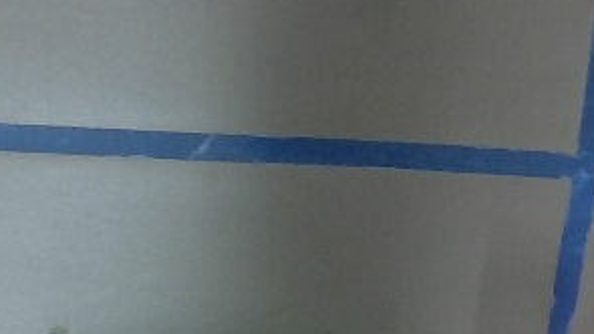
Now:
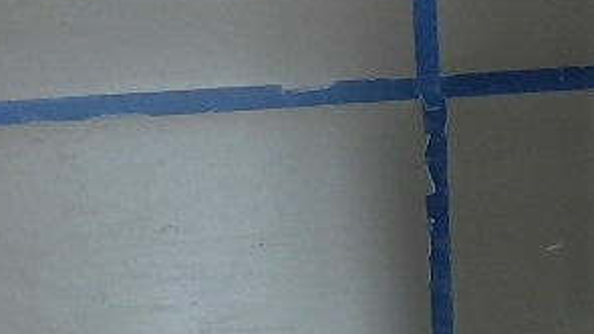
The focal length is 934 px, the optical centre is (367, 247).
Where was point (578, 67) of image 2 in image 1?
[86, 128]
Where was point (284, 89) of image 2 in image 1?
out of view
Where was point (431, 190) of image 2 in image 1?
out of view
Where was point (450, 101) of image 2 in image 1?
out of view
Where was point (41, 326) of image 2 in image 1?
out of view
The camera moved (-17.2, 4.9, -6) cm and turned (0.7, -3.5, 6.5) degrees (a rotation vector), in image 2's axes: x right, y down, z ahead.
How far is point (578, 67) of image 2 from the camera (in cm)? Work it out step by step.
Same point in image 1: (86, 128)
Lens distortion: small
Corrected for the turn = (86, 128) rotated by (-0.7, 3.5, -6.5) degrees = (137, 170)
Parallax in x = 137 − 578 = -441 px
Pixels from centre = 137 − 367 = -230 px
Depth = (focal length × move right − pixels from centre × move ahead) / parallax = (934 × (-17.2) − (-230) × (-6)) / (-441) = (-16064.8 − 1380) / (-441) = -17444.8 / (-441) = 39.6 cm
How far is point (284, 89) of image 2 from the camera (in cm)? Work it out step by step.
Same point in image 1: out of view, so can't triangulate
Depth ≈ 39.5 cm
